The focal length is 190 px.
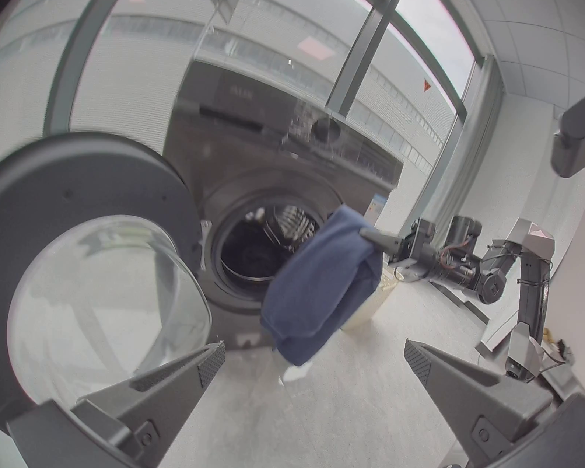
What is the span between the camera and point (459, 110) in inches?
55.16

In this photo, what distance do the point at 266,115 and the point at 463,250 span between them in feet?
1.40

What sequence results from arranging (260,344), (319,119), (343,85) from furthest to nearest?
(343,85) → (260,344) → (319,119)

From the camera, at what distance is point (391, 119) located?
50.47 inches

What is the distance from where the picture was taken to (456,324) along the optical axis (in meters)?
1.35

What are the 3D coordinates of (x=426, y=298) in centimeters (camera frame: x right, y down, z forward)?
(141.7, 66.8, 166.5)

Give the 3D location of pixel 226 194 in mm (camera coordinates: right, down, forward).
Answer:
(-137, -82, 387)

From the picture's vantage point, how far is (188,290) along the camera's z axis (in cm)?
26.9

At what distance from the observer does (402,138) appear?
141.4cm

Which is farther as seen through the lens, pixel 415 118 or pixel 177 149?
pixel 415 118

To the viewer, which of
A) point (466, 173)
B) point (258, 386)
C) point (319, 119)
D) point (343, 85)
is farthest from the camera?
point (466, 173)

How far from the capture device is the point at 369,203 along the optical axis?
1.716 feet

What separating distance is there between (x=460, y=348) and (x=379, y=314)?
2.699 feet

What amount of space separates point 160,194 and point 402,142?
1.81m

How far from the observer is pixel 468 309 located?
1.76 m

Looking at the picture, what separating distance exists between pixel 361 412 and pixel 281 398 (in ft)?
1.06

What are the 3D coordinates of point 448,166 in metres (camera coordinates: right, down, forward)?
(1.571, -0.731, 1.537)

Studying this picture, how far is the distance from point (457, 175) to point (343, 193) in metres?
1.92

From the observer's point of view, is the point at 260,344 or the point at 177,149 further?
the point at 260,344

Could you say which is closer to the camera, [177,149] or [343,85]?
[177,149]

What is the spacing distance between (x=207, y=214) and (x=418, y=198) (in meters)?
2.17

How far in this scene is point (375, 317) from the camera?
1123 millimetres

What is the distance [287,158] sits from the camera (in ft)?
1.27
